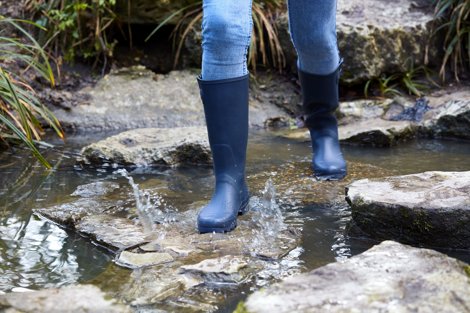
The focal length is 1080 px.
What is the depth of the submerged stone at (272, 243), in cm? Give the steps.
Opposite edges: (242, 252), (302, 236)
True span ≈ 15.3 cm
Span in pixels = sqrt((302 - 242)^2 + (252 - 236)^2) = 62 px
Depth = focal length * true span / span in pixels = 1080 * 15.3 / 62 = 266.5 cm
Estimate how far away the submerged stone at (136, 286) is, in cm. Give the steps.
Opposite edges: (87, 282), (185, 280)
True span ≈ 23.1 cm
Span in pixels = sqrt((185 - 87)^2 + (282 - 280)^2) = 98 px
Depth = focal length * true span / span in pixels = 1080 * 23.1 / 98 = 254.6 cm
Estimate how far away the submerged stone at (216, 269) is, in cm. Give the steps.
Opposite edges: (179, 268), (263, 268)
True span ≈ 19.8 cm
Span in pixels = 263 - 179 = 84 px
Depth = focal length * true span / span in pixels = 1080 * 19.8 / 84 = 254.6 cm
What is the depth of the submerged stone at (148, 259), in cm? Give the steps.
Opposite edges: (118, 258), (173, 260)
True span ≈ 13.3 cm
Span in pixels = sqrt((173 - 118)^2 + (260 - 258)^2) = 55 px
Depth = focal length * true span / span in pixels = 1080 * 13.3 / 55 = 261.2 cm
